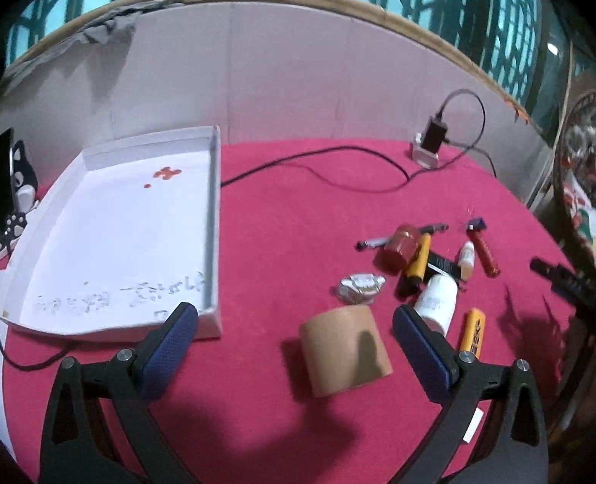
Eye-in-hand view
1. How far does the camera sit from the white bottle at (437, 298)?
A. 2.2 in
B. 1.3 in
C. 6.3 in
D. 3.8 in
C. 6.3 in
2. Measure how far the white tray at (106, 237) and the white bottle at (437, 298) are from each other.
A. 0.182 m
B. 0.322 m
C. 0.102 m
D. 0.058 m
B. 0.322 m
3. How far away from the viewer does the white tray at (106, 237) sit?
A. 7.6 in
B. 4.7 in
A. 7.6 in
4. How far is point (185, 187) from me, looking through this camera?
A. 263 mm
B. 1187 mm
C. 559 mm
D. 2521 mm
A. 263 mm
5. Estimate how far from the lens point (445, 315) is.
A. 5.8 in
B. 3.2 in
A. 5.8 in
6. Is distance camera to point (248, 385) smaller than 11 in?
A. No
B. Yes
B. Yes
